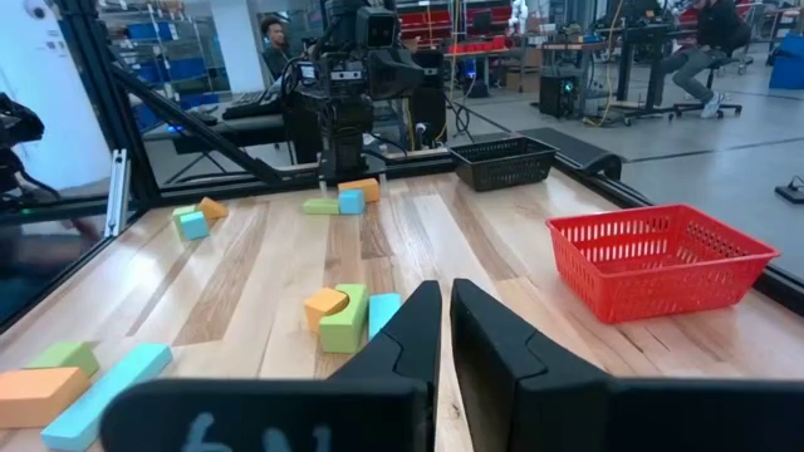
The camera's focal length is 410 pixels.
Once the image is turned upside down by a half-turn rotation, is the light blue block at [70, 432] on the right or left of the green block at [342, 325]?
[A] left [B] right
B

Compared with the spot now at the image centre, does the light blue block at [70, 432] slip out of the picture later or earlier when the camera turns right?
[A] earlier [B] later
A

